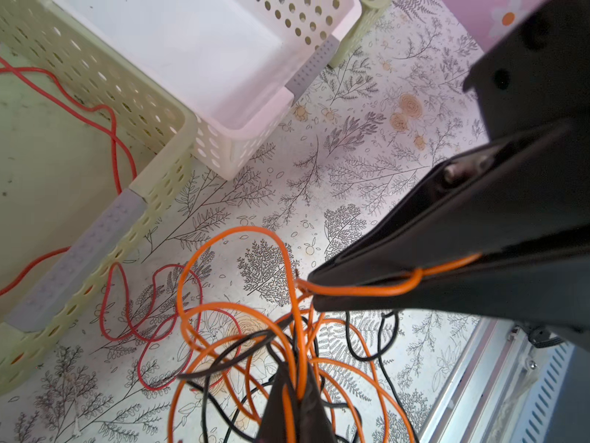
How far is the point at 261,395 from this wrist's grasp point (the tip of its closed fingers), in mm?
146

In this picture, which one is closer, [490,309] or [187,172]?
[490,309]

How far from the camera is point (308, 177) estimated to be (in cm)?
28.0

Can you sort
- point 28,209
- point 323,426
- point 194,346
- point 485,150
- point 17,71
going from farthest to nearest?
point 17,71
point 28,209
point 194,346
point 485,150
point 323,426

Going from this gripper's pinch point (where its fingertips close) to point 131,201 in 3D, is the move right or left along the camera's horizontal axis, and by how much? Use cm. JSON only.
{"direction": "left", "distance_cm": 9.3}

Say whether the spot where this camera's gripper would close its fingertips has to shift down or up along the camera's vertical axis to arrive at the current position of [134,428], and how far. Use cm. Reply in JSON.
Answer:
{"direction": "down", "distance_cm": 8.9}

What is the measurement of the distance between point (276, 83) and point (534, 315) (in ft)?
1.010

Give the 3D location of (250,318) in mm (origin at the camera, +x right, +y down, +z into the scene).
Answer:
(-40, 83, 221)

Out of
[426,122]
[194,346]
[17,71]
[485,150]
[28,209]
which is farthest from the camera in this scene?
[426,122]

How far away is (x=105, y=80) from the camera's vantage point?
0.189 meters

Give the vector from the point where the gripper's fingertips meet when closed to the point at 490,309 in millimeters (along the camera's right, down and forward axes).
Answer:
(52, -33, -28)

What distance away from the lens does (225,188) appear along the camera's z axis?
24.9cm

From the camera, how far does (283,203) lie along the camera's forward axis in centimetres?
26.2

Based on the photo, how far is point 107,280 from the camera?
0.195m

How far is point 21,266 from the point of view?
0.601ft

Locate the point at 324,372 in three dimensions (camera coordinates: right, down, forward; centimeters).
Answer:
(2.6, 12.4, 21.1)

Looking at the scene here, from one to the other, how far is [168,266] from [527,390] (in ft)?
1.373

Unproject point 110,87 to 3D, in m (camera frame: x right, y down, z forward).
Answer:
(-0.138, -0.094, 0.190)

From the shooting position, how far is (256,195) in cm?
25.6

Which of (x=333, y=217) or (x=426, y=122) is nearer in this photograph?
(x=333, y=217)

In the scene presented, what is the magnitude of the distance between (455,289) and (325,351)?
0.194 m

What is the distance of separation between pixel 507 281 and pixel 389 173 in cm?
27.4

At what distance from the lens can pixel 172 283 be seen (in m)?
0.211

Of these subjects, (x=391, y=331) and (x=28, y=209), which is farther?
(x=391, y=331)

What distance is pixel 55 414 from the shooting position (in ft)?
0.548

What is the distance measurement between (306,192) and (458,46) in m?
0.409
